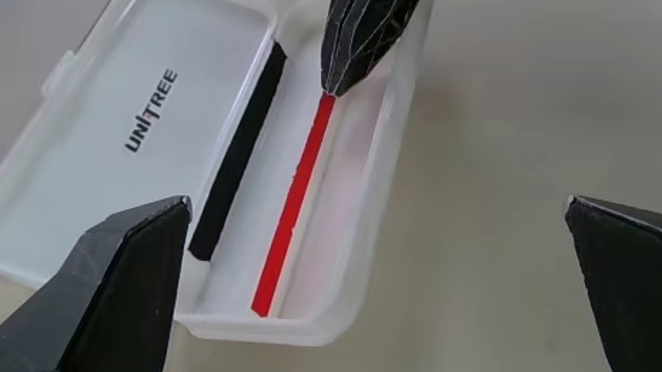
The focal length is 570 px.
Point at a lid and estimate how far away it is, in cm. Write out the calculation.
Pixel: (131, 128)
Edge pixels: (45, 87), (209, 184)
Apparent size = √((209 - 45)² + (184 - 87)²) = 191 px
Real size ≈ 8.7 cm
Distance from the camera = focal length · real size / apparent size = 570 · 8.7 / 191 = 26.0 cm
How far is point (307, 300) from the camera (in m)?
0.23
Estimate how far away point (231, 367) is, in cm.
22.5
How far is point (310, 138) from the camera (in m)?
0.28
